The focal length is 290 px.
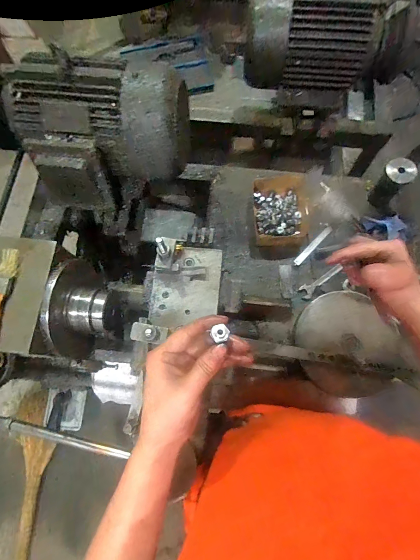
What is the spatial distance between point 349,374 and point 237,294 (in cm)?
24.1

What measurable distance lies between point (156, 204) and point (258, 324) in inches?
27.10

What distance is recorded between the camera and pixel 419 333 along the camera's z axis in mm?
325

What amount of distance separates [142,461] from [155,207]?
941 millimetres

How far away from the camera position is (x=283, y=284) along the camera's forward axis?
2.234ft

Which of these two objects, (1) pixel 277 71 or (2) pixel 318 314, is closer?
(2) pixel 318 314

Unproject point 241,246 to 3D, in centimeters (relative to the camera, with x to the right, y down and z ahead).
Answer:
(8.1, -8.1, 71.7)

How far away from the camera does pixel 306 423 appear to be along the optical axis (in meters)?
0.368

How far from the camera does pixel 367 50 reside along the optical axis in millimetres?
627

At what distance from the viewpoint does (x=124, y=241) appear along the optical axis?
2.329ft

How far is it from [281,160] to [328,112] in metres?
0.446

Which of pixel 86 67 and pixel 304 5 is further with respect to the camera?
pixel 304 5

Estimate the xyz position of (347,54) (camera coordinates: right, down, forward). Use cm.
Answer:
(29.9, -48.1, 64.6)

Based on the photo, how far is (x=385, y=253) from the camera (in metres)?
0.325

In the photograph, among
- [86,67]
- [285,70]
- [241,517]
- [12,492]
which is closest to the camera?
[241,517]

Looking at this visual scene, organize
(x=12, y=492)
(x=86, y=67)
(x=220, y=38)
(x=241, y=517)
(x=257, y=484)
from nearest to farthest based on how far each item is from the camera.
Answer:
(x=241, y=517) < (x=257, y=484) < (x=86, y=67) < (x=220, y=38) < (x=12, y=492)

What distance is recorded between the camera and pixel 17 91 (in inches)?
20.22

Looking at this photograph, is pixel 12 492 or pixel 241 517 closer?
pixel 241 517

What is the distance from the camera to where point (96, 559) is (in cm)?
23.9

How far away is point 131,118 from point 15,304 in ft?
1.540

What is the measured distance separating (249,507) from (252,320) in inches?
13.92

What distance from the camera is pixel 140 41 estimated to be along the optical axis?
999 millimetres

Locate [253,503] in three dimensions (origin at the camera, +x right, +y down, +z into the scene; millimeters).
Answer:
(39, 200, 238)
